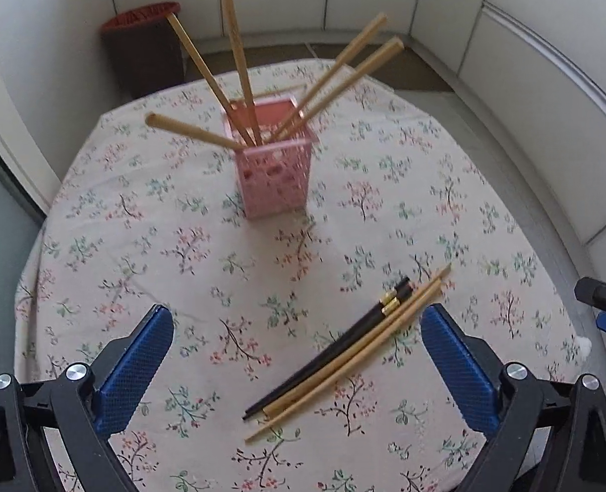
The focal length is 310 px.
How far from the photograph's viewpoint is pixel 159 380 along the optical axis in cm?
23.8

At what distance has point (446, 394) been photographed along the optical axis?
243 mm

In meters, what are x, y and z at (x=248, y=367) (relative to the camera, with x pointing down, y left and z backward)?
(0.108, 0.047, -0.252)

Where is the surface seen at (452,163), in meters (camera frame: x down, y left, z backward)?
(-0.116, -0.217, -0.393)

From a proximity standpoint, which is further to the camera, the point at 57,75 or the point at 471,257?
the point at 57,75

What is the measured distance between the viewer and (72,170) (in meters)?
0.357

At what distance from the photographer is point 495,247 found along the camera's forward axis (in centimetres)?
32.6

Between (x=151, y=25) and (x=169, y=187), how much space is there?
663 mm

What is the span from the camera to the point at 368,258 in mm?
313

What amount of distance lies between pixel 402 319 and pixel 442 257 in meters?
0.092

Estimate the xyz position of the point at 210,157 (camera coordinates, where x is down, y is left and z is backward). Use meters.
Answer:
(-0.114, 0.121, -0.373)

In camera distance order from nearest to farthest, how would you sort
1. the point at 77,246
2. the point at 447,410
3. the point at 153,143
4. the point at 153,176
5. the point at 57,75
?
the point at 447,410
the point at 77,246
the point at 153,176
the point at 153,143
the point at 57,75

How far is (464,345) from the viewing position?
0.270 feet

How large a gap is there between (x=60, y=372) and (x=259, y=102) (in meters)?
0.351

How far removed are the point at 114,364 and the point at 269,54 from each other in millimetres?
1223

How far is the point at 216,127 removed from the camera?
39.9cm

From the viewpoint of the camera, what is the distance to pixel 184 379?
0.791 ft

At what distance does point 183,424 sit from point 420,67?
137.2 centimetres

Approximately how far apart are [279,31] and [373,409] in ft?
4.136

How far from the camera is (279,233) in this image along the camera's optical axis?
0.323 meters

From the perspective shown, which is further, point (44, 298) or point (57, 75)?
point (57, 75)

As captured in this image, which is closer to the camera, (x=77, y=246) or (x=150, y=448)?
(x=150, y=448)

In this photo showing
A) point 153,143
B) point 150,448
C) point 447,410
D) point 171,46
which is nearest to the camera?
point 150,448
